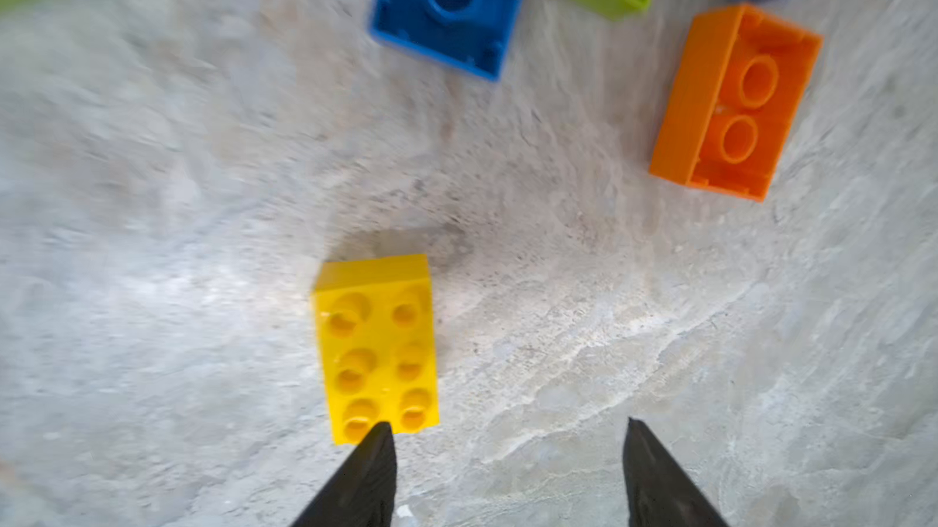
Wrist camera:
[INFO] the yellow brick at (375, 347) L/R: left
